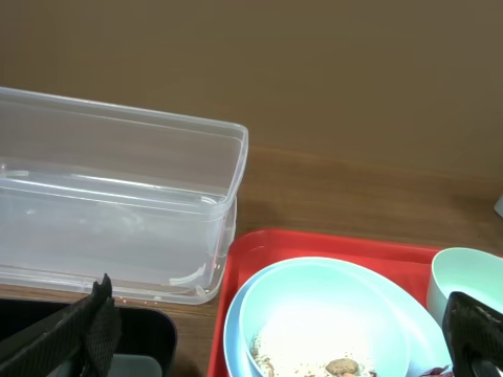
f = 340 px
How far forward of the tool tip is the light blue plate seen at (429, 351), along the tool axis (inches)? Number only. 4.8
How big is the sideways gap from the hand to the small light blue bowl seen at (305, 294), and which way (inches)? right: 0.9
How far is the small light blue bowl seen at (305, 294) in front of your fingers, counting only the direction they point (inches)? Number only. 6.2
Which way should the end effector shift to line up with the light blue plate seen at (429, 351), left or right? right
How much should the hand move up or down, in its own frame, to line up with the light blue plate seen at (429, 351) (inches)? down: 6.8
